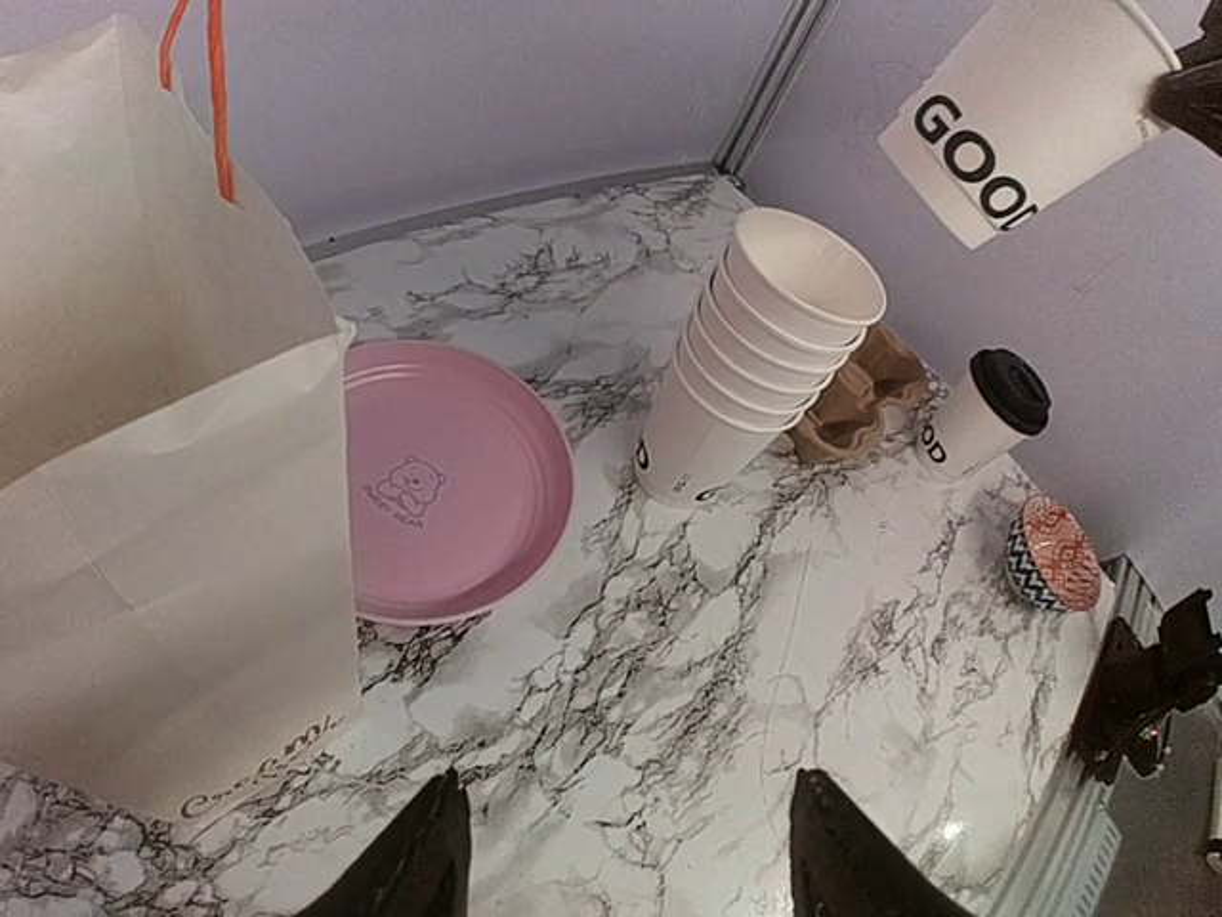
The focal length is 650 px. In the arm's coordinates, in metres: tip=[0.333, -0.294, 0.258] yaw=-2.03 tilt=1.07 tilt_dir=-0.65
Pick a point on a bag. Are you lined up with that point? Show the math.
Bag: at (180, 629)
Going straight down, the gripper lands at: (476, 842)
Error right in the picture ≈ -0.091 m
Error up in the picture ≈ 0.030 m
Picture right, in the arm's axes = (cos(yaw), sin(yaw)) = (cos(-2.03), sin(-2.03)) = (-0.443, -0.896)
Picture up, in the arm's axes = (-sin(yaw), cos(yaw)) = (0.896, -0.443)
Move = error right * picture right + error up * picture up = -0.091 * (-0.443, -0.896) + 0.030 * (0.896, -0.443) = (0.067, 0.068) m
Target = tip + move = (0.333, -0.294) + (0.067, 0.068) = (0.400, -0.226) m
Distance to move = sqrt(0.067^2 + 0.068^2) = 0.095 m
Lined up (within 0.02 m)? 0.095 >= 0.02, so no
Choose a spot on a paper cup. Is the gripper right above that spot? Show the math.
Paper cup: at (1033, 106)
Going straight down, the gripper lands at: (476, 842)
Error right in the picture ≈ 0.121 m
Error up in the picture ≈ 0.184 m
Picture right, in the arm's axes = (cos(yaw), sin(yaw)) = (cos(-2.03), sin(-2.03)) = (-0.443, -0.896)
Picture up, in the arm's axes = (-sin(yaw), cos(yaw)) = (0.896, -0.443)
Move = error right * picture right + error up * picture up = 0.121 * (-0.443, -0.896) + 0.184 * (0.896, -0.443) = (0.111, -0.190) m
Target = tip + move = (0.333, -0.294) + (0.111, -0.190) = (0.444, -0.484) m
Distance to move = sqrt(0.111^2 + (-0.190)^2) = 0.220 m
Lined up (within 0.02 m)? 0.220 >= 0.02, so no
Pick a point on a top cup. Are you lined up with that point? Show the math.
Top cup: at (804, 277)
Going straight down, the gripper lands at: (476, 842)
Error right in the picture ≈ 0.126 m
Error up in the picture ≈ 0.260 m
Picture right, in the arm's axes = (cos(yaw), sin(yaw)) = (cos(-2.03), sin(-2.03)) = (-0.443, -0.896)
Picture up, in the arm's axes = (-sin(yaw), cos(yaw)) = (0.896, -0.443)
Move = error right * picture right + error up * picture up = 0.126 * (-0.443, -0.896) + 0.260 * (0.896, -0.443) = (0.177, -0.228) m
Target = tip + move = (0.333, -0.294) + (0.177, -0.228) = (0.510, -0.522) m
Distance to move = sqrt(0.177^2 + (-0.228)^2) = 0.289 m
Lined up (within 0.02 m)? 0.289 >= 0.02, so no
